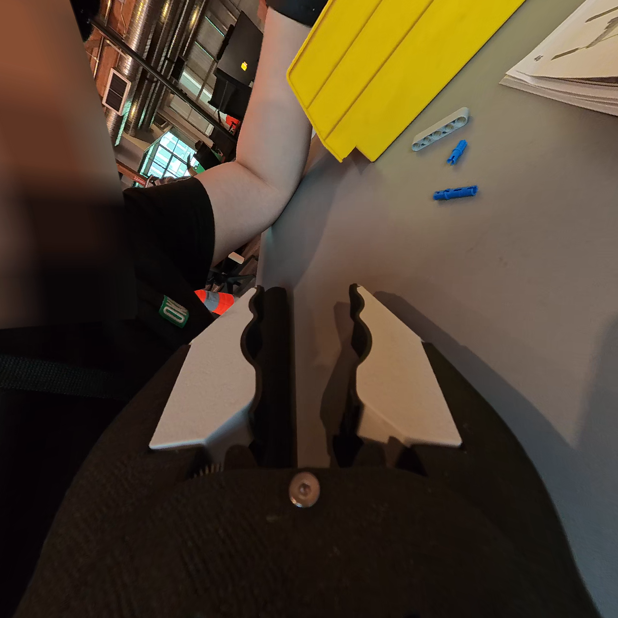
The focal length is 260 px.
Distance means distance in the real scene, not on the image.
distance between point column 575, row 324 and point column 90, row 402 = 25.3 cm.
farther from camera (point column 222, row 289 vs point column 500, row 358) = Point column 222, row 289.
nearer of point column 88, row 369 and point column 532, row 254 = Point column 532, row 254.
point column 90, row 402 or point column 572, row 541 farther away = Point column 90, row 402.
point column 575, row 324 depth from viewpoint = 8.8 cm.
